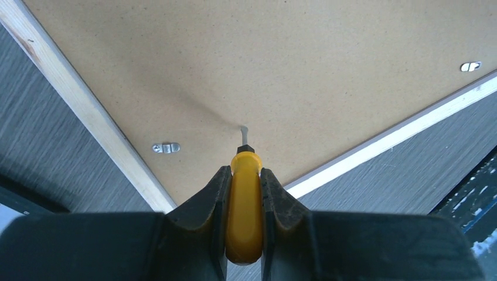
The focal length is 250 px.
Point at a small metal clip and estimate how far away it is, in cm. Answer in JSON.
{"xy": [171, 147], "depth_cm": 21.8}
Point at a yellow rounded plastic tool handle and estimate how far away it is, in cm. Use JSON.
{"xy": [251, 165], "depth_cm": 13.2}
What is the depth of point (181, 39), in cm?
19.0
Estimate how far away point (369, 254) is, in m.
0.031
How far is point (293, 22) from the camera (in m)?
0.200
